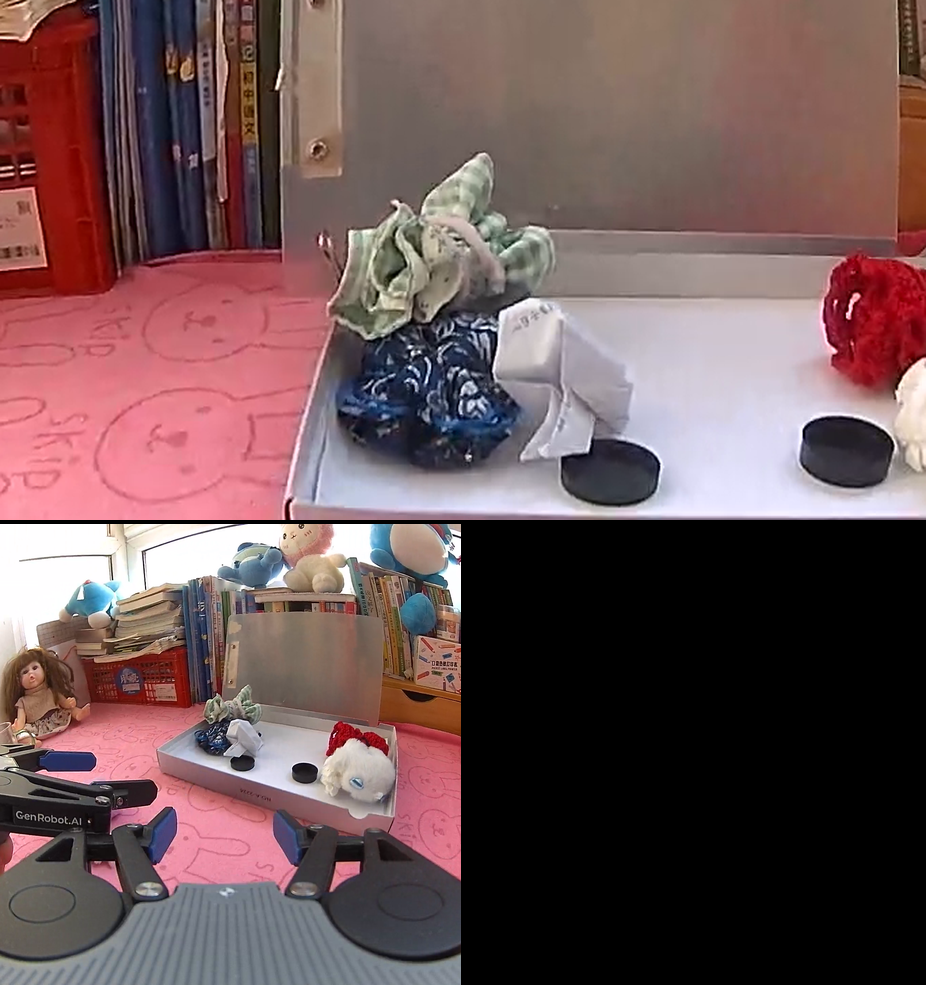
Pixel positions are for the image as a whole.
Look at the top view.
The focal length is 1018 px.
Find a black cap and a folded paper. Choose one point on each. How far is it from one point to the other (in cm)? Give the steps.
Black cap: at (610, 470), depth ~ 32.9 cm
Folded paper: at (564, 381), depth ~ 33.6 cm
Offset across the image ~ 3.3 cm
Depth offset = 33.6 - 32.9 = 0.7 cm
Straight-line distance = sqrt(offset across the image**2 + depth offset**2) = sqrt(3.3**2 + 0.7**2) = 3.4 cm
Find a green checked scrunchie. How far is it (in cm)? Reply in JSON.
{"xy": [435, 244], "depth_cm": 34.3}
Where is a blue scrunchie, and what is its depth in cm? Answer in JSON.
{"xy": [423, 399], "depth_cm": 33.1}
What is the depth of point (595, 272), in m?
0.462
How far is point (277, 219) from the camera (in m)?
0.491
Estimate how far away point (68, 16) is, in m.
0.405
